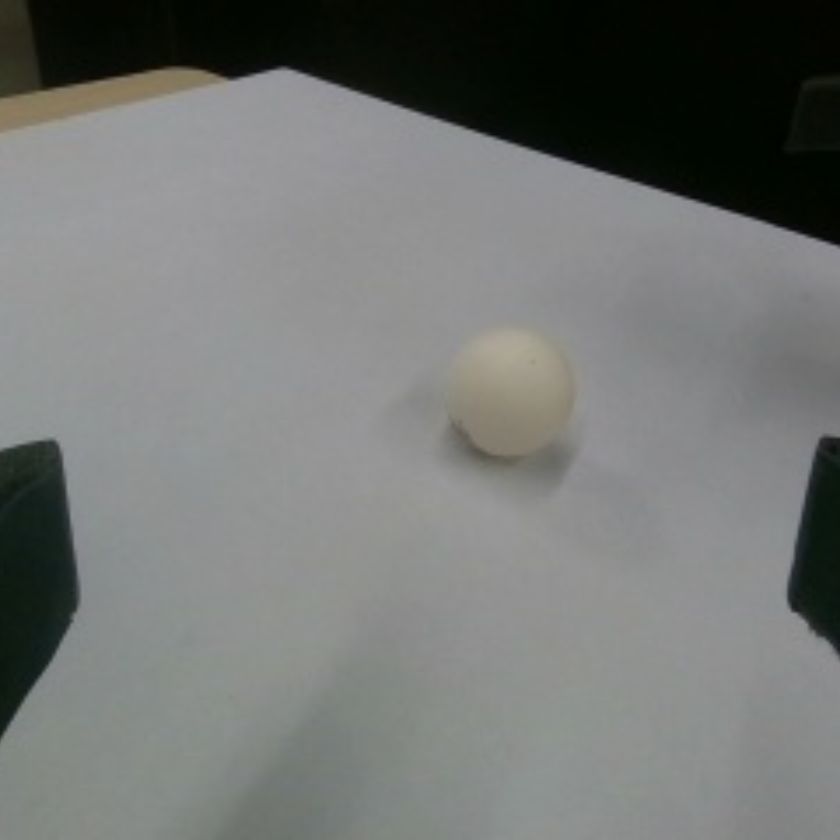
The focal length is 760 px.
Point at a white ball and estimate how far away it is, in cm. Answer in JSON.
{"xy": [509, 390], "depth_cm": 21.6}
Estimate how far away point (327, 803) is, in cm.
14.9
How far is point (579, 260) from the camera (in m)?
0.364
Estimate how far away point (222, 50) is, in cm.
97.9
